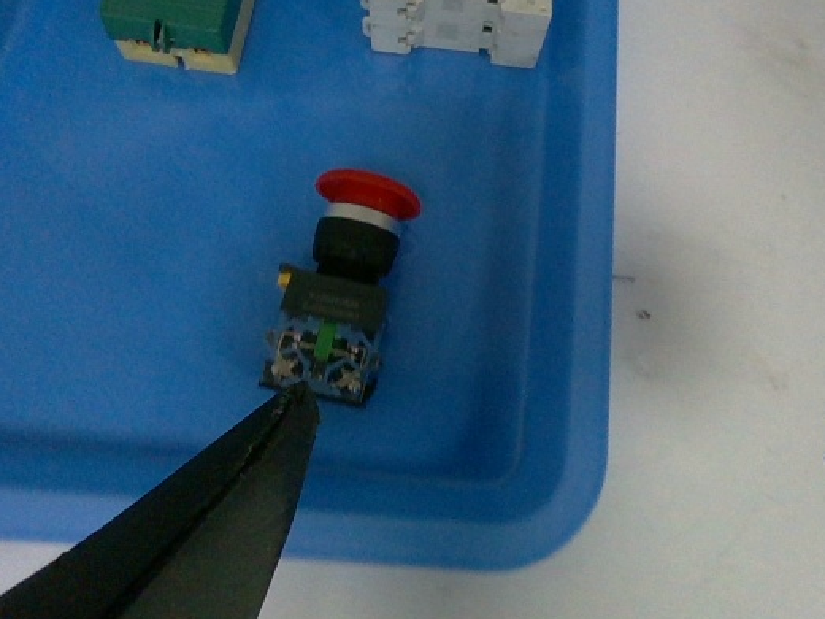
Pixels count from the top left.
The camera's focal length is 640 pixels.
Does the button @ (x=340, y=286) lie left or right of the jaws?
The button @ (x=340, y=286) lies to the gripper's left.

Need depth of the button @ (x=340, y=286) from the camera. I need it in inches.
The distance between the lens and the button @ (x=340, y=286) is 8.0 in.

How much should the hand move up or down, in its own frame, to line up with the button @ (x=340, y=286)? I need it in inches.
The gripper's vertical error to the button @ (x=340, y=286), expressed in its own frame, is 1.6 in down.

